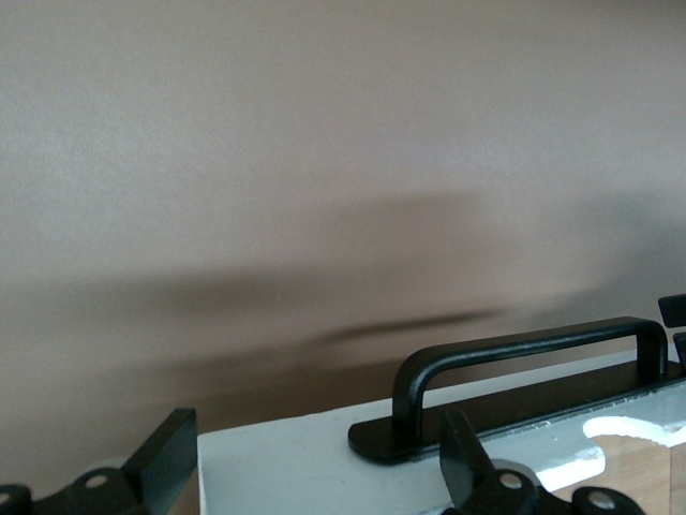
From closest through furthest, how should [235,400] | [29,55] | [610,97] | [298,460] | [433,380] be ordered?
1. [298,460]
2. [29,55]
3. [235,400]
4. [433,380]
5. [610,97]

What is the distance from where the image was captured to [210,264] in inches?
10.37

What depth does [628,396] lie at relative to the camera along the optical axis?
19.4 centimetres

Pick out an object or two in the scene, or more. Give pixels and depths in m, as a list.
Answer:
- handle (515, 354): 0.185 m
- panel (301, 462): 0.163 m

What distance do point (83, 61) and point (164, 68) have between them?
0.134 feet

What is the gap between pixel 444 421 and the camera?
0.142 metres

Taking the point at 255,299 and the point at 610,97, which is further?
the point at 610,97

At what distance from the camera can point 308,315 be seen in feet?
0.968

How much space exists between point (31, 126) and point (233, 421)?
211 mm

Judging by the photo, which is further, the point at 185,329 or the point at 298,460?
the point at 185,329

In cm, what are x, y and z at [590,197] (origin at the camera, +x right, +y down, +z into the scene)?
(23.6, -6.2, 39.9)

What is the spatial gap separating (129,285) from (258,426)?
0.122 metres

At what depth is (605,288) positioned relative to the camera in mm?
421

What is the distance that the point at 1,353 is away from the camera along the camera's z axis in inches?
8.79

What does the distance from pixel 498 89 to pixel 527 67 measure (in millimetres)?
38

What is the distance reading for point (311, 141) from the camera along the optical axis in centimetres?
28.2

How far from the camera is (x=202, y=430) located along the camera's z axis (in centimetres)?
27.4

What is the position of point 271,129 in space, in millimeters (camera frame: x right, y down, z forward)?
(-49, -86, 270)
